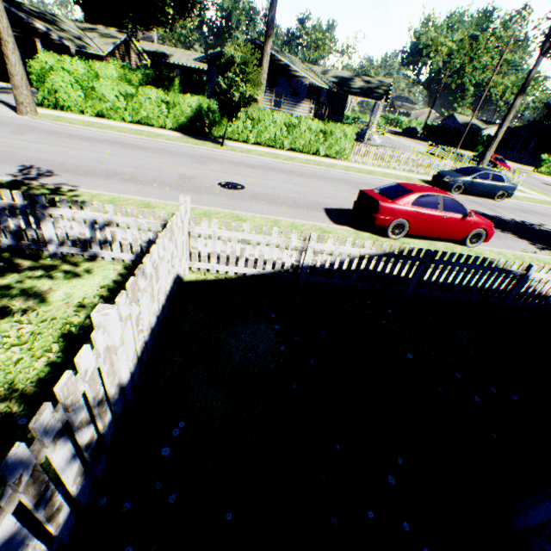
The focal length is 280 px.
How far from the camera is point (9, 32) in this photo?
13398 millimetres

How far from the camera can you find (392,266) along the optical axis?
6.00 meters

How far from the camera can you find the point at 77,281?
5117mm

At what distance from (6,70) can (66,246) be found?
1391 inches

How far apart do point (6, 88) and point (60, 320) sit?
1186 inches

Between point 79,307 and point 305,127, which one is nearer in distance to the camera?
point 79,307

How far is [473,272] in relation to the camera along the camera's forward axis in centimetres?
618

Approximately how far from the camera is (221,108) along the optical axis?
15555mm

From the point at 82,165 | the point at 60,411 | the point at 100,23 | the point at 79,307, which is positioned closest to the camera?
the point at 60,411

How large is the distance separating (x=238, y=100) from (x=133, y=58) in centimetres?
2699

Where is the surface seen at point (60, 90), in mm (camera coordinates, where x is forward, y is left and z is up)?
(17172, 13389, 11511)

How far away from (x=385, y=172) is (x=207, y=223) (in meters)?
17.3

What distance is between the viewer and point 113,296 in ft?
16.2

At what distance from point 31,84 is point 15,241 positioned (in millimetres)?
31871

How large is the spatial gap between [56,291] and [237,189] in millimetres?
7520

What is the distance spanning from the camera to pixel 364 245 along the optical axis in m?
5.69

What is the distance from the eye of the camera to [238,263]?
6367mm

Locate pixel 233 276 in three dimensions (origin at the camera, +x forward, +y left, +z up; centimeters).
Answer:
(602, 91, -3)

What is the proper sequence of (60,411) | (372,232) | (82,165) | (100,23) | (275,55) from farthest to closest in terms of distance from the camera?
(100,23), (275,55), (82,165), (372,232), (60,411)

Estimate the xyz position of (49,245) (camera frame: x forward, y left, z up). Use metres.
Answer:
(5.33, 4.37, 0.57)

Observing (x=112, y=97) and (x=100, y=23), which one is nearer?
(x=112, y=97)

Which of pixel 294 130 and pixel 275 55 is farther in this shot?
pixel 275 55

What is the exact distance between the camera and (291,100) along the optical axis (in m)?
24.8
